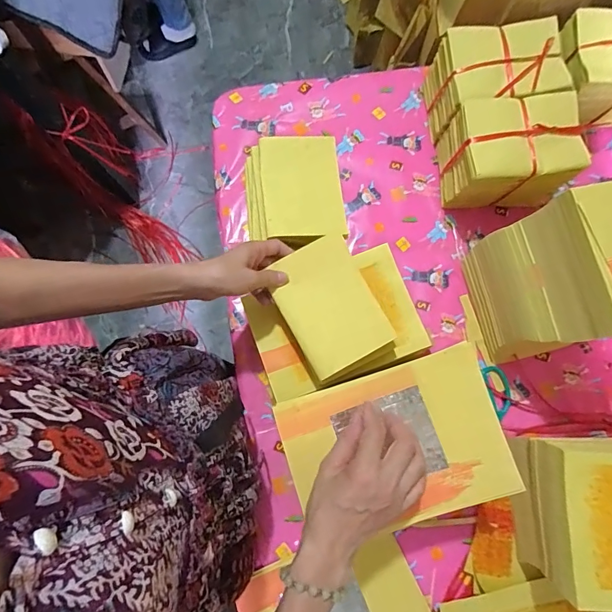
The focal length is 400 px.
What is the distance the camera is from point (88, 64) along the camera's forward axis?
1187 mm

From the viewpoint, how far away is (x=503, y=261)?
1.787ft

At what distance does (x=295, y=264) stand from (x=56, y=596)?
397mm

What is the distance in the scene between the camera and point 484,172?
56.0cm

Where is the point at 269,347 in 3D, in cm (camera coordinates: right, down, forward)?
(-5.0, 5.8, 56.0)

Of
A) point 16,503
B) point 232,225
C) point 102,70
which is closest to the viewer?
point 16,503

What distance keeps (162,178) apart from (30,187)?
2.363ft

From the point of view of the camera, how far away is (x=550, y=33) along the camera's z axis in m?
0.598

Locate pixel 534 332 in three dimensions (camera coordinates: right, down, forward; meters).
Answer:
(0.290, 0.034, 0.512)

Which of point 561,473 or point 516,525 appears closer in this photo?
point 561,473

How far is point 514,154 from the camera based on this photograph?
0.557m

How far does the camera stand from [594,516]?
1.457ft

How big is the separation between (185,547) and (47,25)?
1.122 metres

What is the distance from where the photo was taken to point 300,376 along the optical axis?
553 millimetres

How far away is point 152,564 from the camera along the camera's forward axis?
24.1 centimetres

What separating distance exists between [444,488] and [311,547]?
17.0cm

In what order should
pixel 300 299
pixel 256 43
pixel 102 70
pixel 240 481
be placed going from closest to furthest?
pixel 240 481
pixel 300 299
pixel 102 70
pixel 256 43

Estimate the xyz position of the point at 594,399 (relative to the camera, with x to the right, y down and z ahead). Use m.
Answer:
(0.440, 0.143, 0.613)

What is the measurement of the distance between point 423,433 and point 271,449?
0.249 metres

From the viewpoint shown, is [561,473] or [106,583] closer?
[106,583]

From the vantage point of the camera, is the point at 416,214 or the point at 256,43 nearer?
the point at 416,214

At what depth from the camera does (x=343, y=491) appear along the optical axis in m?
0.350

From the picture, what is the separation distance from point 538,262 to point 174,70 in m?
1.599
